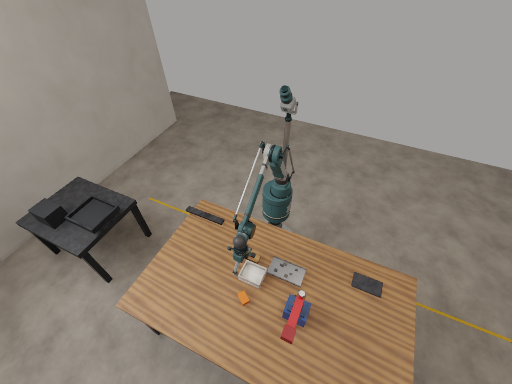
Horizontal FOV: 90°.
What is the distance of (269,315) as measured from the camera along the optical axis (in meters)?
1.825

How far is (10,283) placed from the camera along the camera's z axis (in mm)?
2821

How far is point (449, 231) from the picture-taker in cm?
325.6

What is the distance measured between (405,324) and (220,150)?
3.519m

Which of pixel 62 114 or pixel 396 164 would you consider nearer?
pixel 62 114

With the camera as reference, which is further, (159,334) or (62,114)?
(62,114)

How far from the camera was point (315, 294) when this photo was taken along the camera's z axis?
6.315 ft

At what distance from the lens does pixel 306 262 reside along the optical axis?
2.104m

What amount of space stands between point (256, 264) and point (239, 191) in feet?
6.039

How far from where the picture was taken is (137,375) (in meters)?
2.246

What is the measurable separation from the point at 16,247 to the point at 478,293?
17.377 feet

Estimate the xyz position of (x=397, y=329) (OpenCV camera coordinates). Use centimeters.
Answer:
(97.3, 94.5, 175.8)

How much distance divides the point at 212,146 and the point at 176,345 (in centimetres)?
306.9

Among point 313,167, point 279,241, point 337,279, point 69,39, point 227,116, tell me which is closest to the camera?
point 337,279

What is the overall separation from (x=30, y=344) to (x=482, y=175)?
19.950ft

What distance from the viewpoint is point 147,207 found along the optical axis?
11.660 feet

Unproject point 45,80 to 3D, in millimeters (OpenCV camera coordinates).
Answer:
(-2344, -1241, 2848)

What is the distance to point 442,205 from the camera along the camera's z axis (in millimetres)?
3550

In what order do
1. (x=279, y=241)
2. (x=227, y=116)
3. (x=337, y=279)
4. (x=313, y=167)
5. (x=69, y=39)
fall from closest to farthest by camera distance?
(x=337, y=279), (x=279, y=241), (x=69, y=39), (x=313, y=167), (x=227, y=116)

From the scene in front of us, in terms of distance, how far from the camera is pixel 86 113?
11.095 ft

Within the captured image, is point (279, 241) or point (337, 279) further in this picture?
point (279, 241)

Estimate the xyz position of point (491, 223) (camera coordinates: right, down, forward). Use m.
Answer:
(3.073, 0.411, 3.337)

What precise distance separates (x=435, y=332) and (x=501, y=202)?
237.0 centimetres
